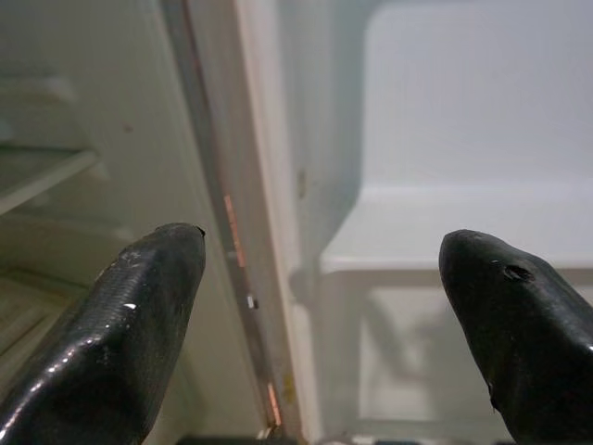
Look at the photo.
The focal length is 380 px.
Operator: What's the distance to the point at (108, 430) from the camera position, in centimeters?
Robot: 6.0 cm
Operator: What is the depth value of the point at (355, 90), in centimeters?
Robot: 21.9 cm
Operator: which one closer to camera, the point at (345, 121) or the point at (363, 413)?
Robot: The point at (345, 121)
Operator: In this picture, how far from the camera is the point at (539, 122), in centimeters?
Robot: 22.0 cm
Operator: The point at (500, 98): how much farther than the point at (120, 307), in centimeters?
Robot: 15.5 cm
Operator: Quick check: how far is the point at (363, 413) from the point at (355, 90), in centimeters?
Robot: 35.3 cm
